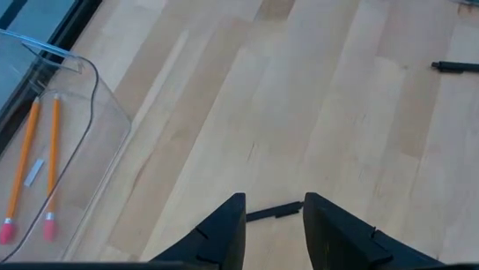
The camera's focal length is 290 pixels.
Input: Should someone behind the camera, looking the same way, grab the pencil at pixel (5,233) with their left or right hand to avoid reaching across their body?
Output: left
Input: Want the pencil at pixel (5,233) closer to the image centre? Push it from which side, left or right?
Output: left
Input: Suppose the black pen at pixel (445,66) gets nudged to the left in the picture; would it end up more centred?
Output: yes
